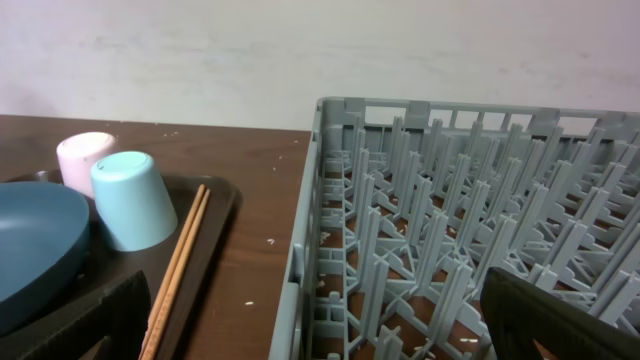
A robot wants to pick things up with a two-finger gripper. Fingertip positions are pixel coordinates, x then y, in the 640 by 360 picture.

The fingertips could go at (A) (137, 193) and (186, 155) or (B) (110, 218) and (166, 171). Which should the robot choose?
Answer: B

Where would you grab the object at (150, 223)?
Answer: [[82, 204], [173, 180]]

